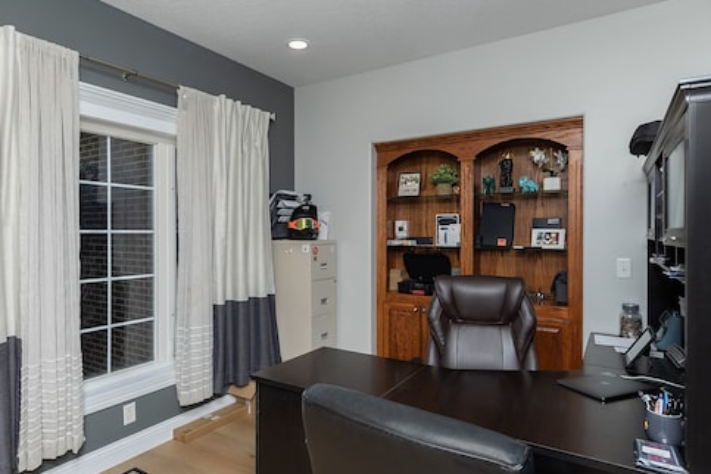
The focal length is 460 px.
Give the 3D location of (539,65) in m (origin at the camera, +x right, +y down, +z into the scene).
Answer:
(1.23, -1.15, 3.25)

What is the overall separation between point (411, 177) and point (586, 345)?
72.2 inches

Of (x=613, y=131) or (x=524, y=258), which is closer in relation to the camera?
(x=613, y=131)

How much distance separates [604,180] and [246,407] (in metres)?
2.95

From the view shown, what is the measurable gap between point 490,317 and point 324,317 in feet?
5.59

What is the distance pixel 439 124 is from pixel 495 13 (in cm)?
85

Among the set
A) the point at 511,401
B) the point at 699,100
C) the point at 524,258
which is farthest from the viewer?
the point at 524,258

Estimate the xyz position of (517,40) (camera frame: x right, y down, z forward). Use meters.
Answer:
(1.10, -1.35, 3.32)

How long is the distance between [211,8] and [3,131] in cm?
136

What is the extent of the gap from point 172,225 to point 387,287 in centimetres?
179

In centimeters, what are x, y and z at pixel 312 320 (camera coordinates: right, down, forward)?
(-35, 67, 366)

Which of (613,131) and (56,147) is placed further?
(613,131)

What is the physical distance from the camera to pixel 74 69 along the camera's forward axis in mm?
2399

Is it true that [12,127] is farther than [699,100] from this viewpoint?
Yes

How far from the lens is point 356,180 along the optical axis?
3.96 m

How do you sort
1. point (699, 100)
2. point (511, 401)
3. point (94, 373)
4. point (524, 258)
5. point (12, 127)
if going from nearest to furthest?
point (699, 100) → point (511, 401) → point (12, 127) → point (94, 373) → point (524, 258)

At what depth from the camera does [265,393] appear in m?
1.80

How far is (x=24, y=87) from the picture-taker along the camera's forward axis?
7.14 feet

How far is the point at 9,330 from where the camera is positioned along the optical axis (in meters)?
2.06

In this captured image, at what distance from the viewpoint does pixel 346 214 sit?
4.00 metres

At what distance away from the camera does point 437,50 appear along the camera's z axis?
3526mm

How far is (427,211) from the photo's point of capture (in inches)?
155

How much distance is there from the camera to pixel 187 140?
3.05 meters
